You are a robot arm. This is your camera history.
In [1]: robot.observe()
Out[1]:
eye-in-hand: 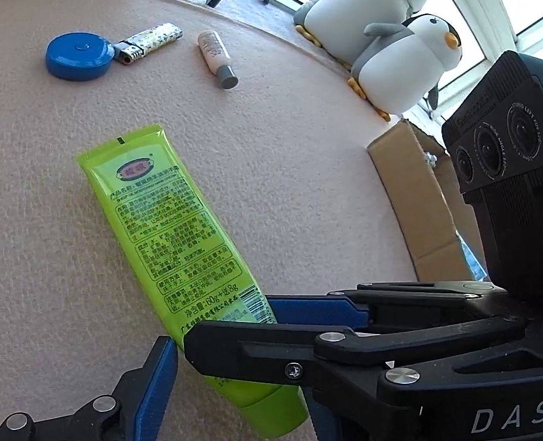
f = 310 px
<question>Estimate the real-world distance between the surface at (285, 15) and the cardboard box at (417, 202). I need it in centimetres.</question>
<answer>My estimate is 41.8 cm.</answer>
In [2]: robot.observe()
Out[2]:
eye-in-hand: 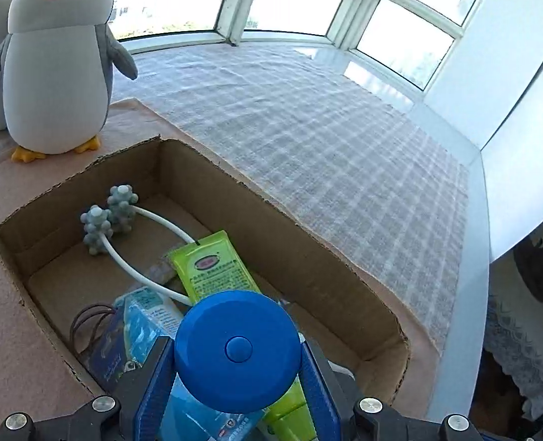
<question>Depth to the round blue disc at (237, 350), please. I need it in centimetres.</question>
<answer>Its depth is about 10.6 cm.</answer>
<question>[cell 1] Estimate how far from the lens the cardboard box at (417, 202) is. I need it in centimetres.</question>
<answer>Around 31.2 cm.</answer>
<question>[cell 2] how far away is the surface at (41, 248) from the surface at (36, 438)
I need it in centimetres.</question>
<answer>Around 18.0 cm.</answer>
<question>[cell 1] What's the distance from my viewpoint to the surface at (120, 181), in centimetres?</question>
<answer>It's roughly 12.5 cm from the lens.</answer>
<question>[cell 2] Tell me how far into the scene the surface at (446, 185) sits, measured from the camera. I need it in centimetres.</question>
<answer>About 59.3 cm from the camera.</answer>
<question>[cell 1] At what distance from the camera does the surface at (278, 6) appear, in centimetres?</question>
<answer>Looks like 49.2 cm.</answer>
